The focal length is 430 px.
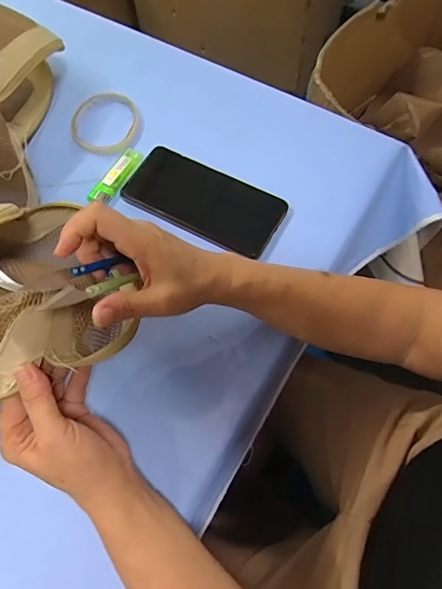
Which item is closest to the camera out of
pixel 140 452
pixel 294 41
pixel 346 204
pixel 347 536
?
pixel 140 452

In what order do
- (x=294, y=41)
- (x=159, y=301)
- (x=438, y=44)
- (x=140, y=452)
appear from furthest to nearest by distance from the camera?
1. (x=294, y=41)
2. (x=438, y=44)
3. (x=140, y=452)
4. (x=159, y=301)

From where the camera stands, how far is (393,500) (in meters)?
0.45

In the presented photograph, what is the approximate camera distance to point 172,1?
127.7cm

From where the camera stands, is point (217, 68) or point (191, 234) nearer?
point (191, 234)

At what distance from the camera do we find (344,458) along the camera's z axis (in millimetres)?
539

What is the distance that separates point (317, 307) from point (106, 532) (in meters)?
0.23

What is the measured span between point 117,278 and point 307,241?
1.081 ft

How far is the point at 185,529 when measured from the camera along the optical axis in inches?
12.53

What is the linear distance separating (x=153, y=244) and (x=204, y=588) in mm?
239

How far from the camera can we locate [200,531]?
1.343ft

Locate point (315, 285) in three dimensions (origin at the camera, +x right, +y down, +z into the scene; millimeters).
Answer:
(80, -8, 359)

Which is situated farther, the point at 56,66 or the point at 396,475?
the point at 56,66

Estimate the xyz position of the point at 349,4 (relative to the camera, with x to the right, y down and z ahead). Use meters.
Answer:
(0.434, -0.976, 1.432)

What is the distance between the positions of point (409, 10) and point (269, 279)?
59.7 cm

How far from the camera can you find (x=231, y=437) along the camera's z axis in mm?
376

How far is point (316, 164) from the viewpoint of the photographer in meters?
0.54

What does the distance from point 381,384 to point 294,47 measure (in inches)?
41.42

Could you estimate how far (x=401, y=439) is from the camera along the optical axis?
1.586 ft

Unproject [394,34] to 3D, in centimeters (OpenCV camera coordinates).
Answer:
(28.8, -43.3, 70.9)

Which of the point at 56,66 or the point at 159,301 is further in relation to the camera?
the point at 56,66

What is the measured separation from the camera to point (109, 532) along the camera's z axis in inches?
11.45

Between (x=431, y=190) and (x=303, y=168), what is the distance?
15.5 cm
